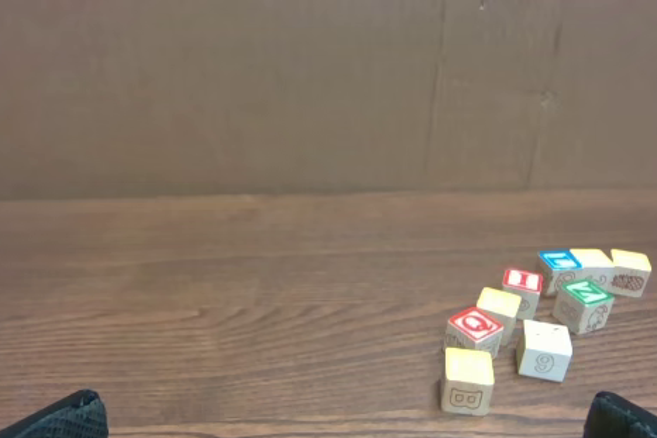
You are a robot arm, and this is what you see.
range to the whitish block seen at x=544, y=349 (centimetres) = 31.3
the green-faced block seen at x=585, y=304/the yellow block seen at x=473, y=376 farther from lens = green-faced block
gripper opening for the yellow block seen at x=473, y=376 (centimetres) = 3.1
